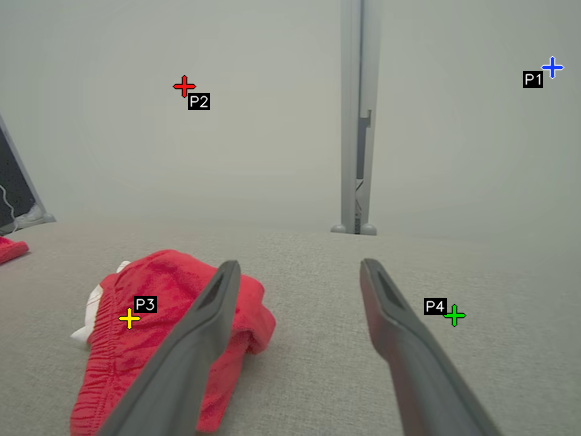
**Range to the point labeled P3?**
~195mm

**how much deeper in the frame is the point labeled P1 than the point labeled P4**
~254mm

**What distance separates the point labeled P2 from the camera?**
~709mm

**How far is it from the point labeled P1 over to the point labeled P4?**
~533mm

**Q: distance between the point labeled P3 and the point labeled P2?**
~645mm

